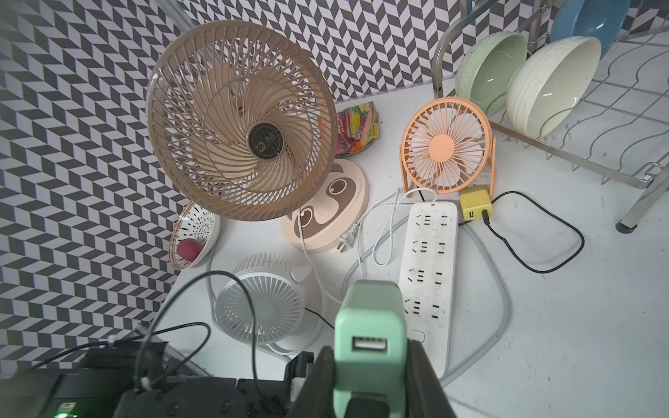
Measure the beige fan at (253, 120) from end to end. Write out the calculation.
Physical size: about 24.5 cm
Edge pixels: (147, 120), (335, 120)
Size in pixels = 335 - 147 = 188 px
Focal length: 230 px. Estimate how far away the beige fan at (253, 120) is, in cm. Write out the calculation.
Depth = focal length * physical size / size in pixels = 230 * 24.5 / 188 = 30.0 cm
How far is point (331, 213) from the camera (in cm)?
45.2
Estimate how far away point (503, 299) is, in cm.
29.2
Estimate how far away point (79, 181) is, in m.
0.495
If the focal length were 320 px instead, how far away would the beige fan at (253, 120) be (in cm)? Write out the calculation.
Depth = focal length * physical size / size in pixels = 320 * 24.5 / 188 = 41.7 cm
